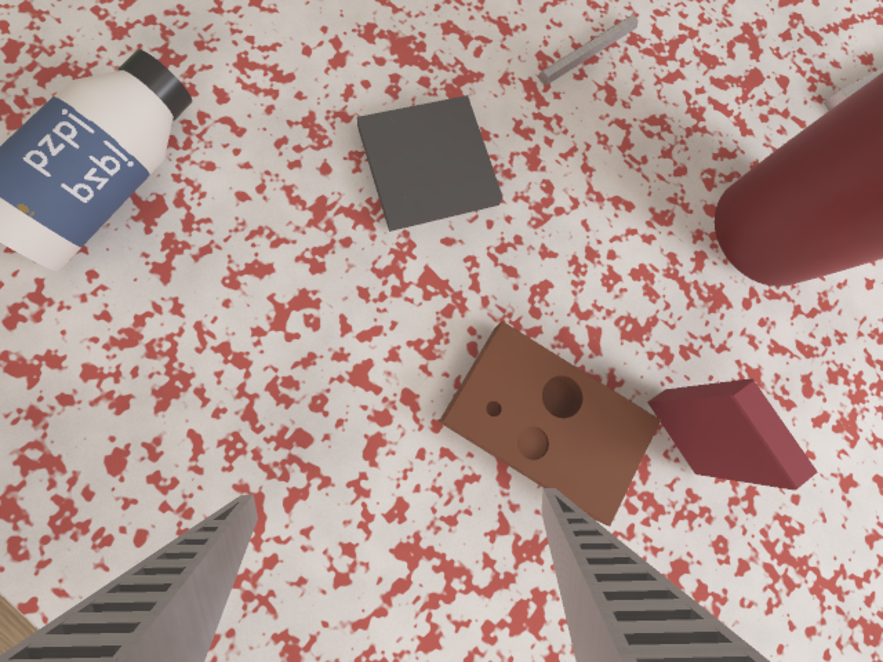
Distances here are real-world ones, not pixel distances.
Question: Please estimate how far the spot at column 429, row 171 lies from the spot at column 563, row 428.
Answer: about 153 millimetres

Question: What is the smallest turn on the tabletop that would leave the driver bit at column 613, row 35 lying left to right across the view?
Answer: about 38 degrees

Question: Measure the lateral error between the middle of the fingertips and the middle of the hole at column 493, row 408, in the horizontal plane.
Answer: about 57 millimetres

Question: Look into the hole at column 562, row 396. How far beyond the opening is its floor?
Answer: about 11 millimetres

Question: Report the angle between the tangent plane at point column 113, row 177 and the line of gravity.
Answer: about 17 degrees

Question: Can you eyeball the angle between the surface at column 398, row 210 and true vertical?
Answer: about 90 degrees

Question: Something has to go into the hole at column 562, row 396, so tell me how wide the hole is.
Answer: about 21 millimetres

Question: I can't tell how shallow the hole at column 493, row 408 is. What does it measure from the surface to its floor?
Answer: about 4 millimetres

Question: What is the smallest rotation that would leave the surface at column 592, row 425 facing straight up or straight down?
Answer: about 0 degrees

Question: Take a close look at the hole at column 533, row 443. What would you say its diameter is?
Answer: about 16 millimetres

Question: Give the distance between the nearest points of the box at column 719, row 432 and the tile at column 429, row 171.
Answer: about 137 millimetres

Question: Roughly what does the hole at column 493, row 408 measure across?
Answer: about 8 millimetres

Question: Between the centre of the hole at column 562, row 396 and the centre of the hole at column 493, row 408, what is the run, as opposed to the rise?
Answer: about 36 millimetres

